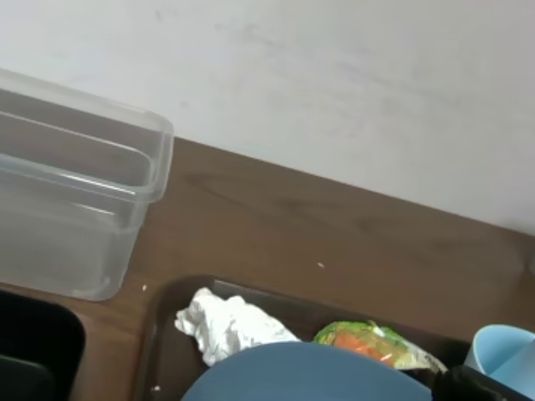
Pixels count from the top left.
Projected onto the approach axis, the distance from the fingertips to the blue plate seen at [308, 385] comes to 0.139 metres.
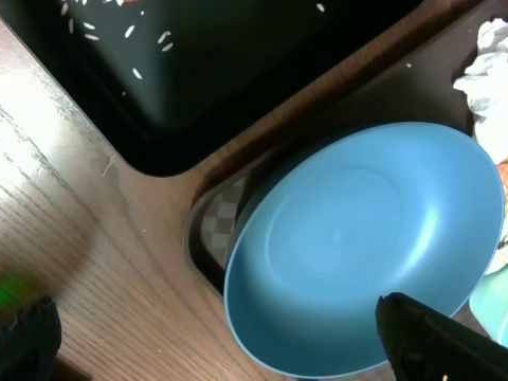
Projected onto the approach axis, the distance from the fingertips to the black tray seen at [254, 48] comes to 0.146 metres.
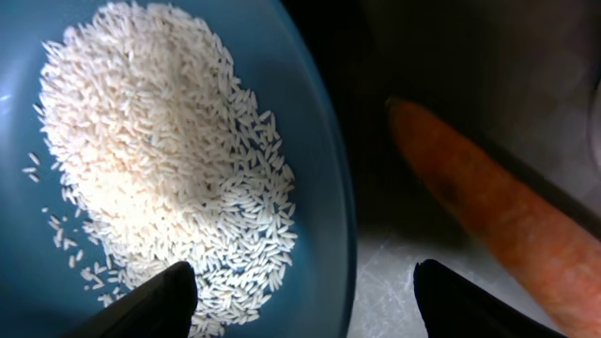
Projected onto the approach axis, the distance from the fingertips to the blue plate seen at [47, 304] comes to 0.038 metres.
